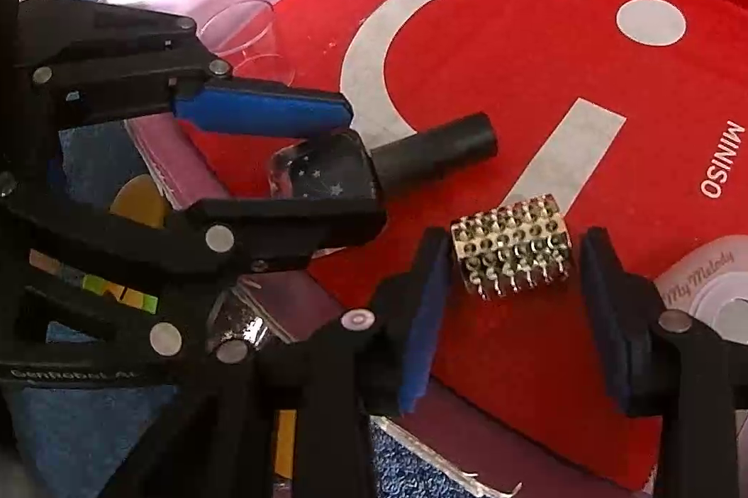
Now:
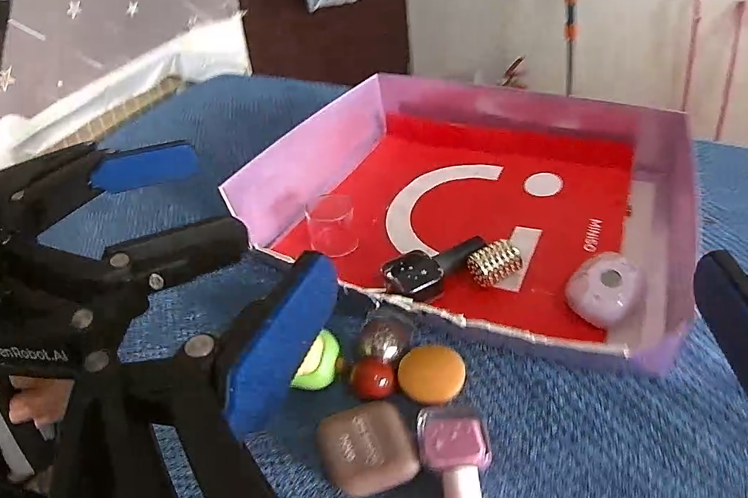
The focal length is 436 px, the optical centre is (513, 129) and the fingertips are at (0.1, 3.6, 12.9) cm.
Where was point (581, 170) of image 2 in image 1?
[723, 11]
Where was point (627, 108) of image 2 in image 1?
out of view
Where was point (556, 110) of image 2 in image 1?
out of view
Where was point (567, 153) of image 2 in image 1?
out of view
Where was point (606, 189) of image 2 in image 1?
out of view
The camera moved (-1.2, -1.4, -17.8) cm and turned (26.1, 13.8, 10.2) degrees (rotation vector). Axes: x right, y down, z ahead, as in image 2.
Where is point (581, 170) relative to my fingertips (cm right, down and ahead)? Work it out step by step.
Match in image 1: (723, 11)
Lens distortion: too large to triangulate
Depth ≈ 38.7 cm
Right of the camera = (x − centre x) × depth / focal length = (581 − 513) × 38.7 / 436 = 6.0 cm
Down from the camera = (y − centre y) × depth / focal length = (170 − 129) × 38.7 / 436 = 3.6 cm
Offset = (right, down, depth) − fingertips = (6.0, 3.6, 38.7) − (0.1, 3.6, 12.9) = (5.9, 0.0, 25.8) cm
Between the fingers? no
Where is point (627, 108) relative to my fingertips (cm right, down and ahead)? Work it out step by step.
Match in image 1: out of view, so can't triangulate
Depth ≈ 37.0 cm
Right of the camera ≈ 9.9 cm
Down from the camera ≈ -1.8 cm
Offset = (right, down, depth) − fingertips = (9.9, -1.8, 37.0) − (0.1, 3.6, 12.9) = (9.8, -5.4, 24.1) cm
Between the fingers? no
